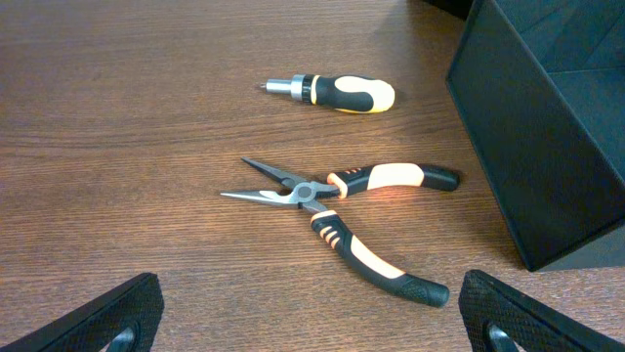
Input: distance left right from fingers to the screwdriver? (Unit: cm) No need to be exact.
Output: 4 cm right, roughly.
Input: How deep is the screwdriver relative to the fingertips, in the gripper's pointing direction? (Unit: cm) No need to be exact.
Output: Roughly 18 cm.
